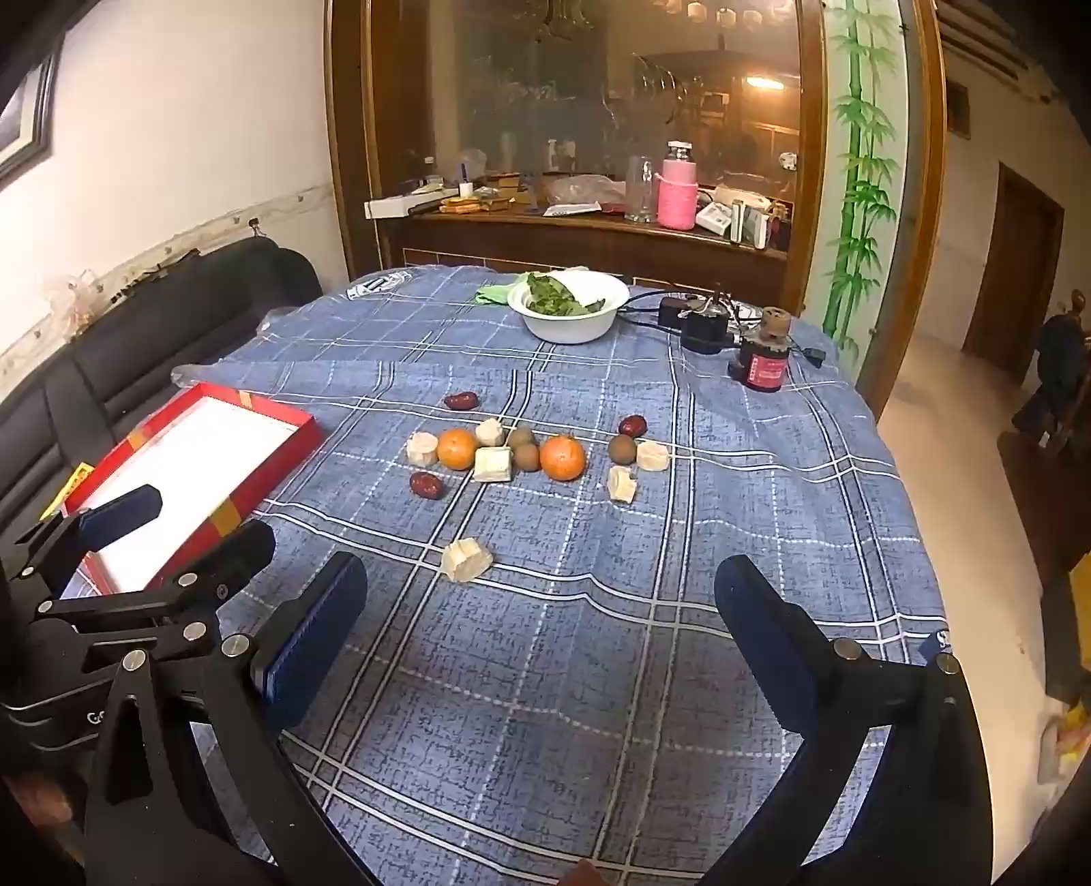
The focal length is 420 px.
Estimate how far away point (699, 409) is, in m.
0.36
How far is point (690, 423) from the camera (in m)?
0.36
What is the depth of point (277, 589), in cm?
23.5
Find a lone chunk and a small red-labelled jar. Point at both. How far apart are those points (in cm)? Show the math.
Lone chunk: at (466, 559), depth ≈ 23.6 cm
Small red-labelled jar: at (763, 360), depth ≈ 39.6 cm
Offset across the image ≈ 32.2 cm
Depth offset = 39.6 - 23.6 = 16.0 cm
Total distance = sqrt(offset across the image^2 + depth offset^2) = sqrt(32.2^2 + 16.0^2) = 36.0 cm
